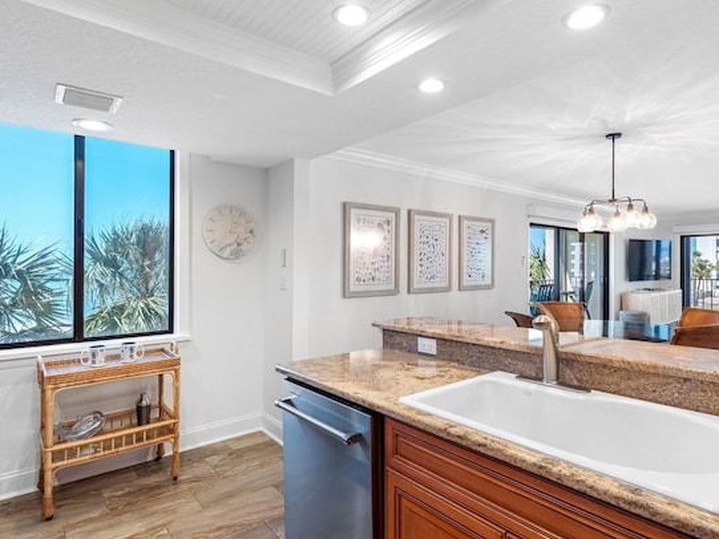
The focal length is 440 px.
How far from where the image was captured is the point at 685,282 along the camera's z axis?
8.18 meters

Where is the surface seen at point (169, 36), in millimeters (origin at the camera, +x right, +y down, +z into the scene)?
(-694, -855, 1622)

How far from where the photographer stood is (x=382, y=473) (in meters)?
1.58

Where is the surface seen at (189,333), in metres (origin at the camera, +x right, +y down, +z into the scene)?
(-1.27, 0.48, 3.38)

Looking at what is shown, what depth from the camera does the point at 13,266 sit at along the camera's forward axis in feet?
9.26

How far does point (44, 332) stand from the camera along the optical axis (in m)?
2.93

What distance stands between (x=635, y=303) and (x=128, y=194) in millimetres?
7377

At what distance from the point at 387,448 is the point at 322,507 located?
49 centimetres

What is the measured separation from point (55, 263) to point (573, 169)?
175 inches

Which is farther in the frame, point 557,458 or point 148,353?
point 148,353

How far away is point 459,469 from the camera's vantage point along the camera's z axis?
1.30m

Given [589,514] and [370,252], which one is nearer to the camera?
[589,514]

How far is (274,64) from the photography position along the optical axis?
1901 mm

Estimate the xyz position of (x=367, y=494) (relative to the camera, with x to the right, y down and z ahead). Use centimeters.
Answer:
(3, 80, 160)

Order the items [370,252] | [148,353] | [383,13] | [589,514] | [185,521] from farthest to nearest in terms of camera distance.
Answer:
[370,252] → [148,353] → [185,521] → [383,13] → [589,514]

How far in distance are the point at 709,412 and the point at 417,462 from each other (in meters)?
0.90

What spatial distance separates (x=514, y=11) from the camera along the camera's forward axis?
1.35 metres

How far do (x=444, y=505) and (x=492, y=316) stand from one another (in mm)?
3768

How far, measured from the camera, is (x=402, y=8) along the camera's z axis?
1.57 metres

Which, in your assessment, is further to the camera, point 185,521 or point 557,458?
point 185,521

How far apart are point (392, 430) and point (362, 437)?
0.42 feet

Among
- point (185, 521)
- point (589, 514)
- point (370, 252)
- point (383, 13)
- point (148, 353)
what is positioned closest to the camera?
point (589, 514)

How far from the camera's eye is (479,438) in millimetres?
1220
